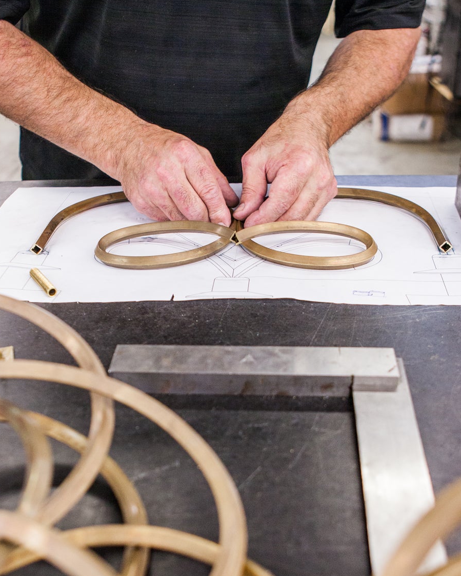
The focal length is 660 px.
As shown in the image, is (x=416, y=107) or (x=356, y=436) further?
(x=416, y=107)

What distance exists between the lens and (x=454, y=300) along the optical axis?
739 millimetres

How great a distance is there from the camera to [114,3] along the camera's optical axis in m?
1.02

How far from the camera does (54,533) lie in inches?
12.3

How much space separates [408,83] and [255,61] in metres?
2.24

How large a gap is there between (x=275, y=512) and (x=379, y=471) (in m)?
0.09

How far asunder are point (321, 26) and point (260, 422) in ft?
3.00

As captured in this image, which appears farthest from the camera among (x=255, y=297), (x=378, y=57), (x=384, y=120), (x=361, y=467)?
(x=384, y=120)

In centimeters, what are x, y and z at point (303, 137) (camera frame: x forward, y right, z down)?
(96, 10, -22)

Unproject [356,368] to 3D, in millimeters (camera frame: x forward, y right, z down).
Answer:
(569, 106, 68)

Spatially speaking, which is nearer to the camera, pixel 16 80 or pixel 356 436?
pixel 356 436

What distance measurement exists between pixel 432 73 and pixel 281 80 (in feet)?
7.60

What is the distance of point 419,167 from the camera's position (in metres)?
3.00

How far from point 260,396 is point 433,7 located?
11.9 ft

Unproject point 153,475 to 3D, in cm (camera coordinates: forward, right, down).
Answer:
(50, -6, 14)

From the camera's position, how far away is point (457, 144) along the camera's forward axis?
3225 mm

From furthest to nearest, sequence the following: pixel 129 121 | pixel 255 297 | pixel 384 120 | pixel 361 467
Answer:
pixel 384 120, pixel 129 121, pixel 255 297, pixel 361 467

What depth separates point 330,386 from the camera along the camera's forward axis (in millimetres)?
573

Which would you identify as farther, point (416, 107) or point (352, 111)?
point (416, 107)

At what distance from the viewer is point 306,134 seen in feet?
3.18

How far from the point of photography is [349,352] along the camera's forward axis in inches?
23.2

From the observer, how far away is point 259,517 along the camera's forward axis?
0.47 metres
